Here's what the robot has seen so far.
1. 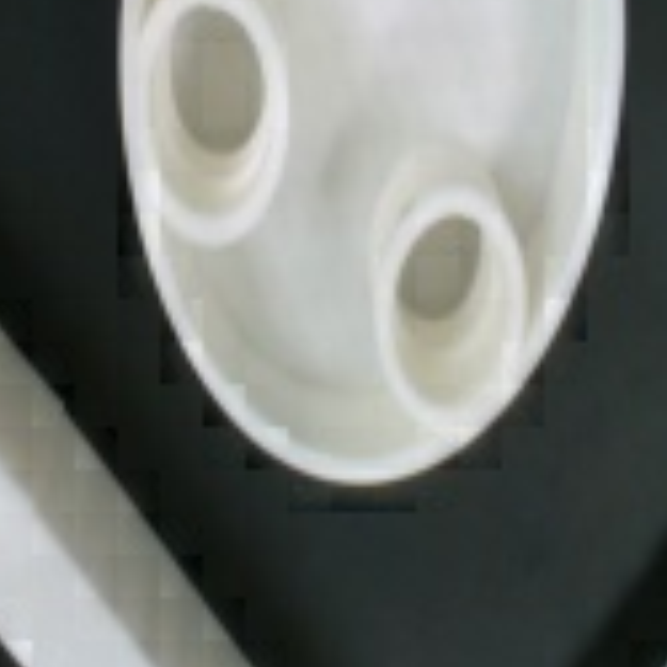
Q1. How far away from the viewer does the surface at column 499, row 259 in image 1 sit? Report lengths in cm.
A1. 18 cm

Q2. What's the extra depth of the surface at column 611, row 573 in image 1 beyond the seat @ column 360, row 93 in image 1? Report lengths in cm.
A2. 4 cm

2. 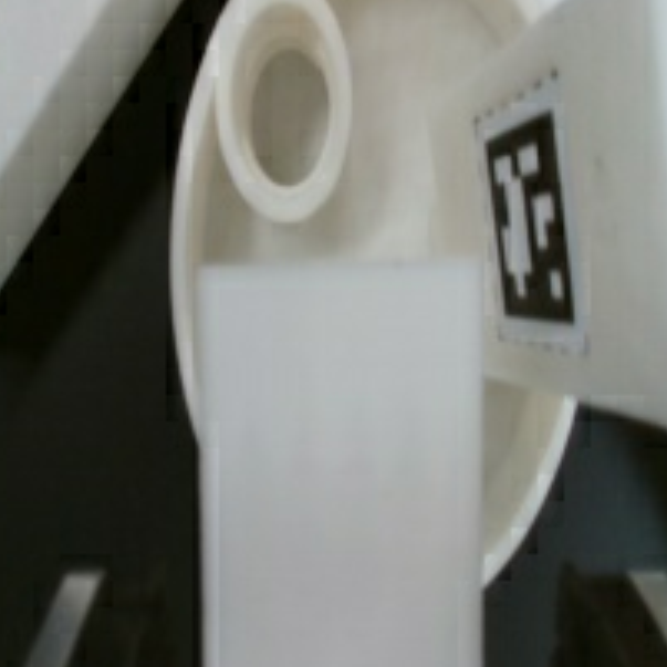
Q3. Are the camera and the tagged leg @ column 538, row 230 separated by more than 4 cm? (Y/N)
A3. Y

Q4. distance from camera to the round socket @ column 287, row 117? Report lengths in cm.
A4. 15 cm

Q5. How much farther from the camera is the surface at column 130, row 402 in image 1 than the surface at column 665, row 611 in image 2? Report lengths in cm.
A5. 14 cm

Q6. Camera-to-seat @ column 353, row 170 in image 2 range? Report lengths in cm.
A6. 15 cm

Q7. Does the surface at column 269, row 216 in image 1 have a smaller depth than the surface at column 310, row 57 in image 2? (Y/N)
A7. N

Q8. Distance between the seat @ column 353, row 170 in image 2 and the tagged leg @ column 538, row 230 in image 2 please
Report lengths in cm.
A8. 7 cm

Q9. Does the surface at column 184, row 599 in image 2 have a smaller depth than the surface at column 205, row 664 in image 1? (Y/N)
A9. Y

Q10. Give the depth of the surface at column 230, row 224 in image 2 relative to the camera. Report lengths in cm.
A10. 15 cm

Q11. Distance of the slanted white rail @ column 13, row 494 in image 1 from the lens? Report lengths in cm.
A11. 19 cm

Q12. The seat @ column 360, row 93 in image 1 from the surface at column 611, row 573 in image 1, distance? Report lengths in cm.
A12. 11 cm

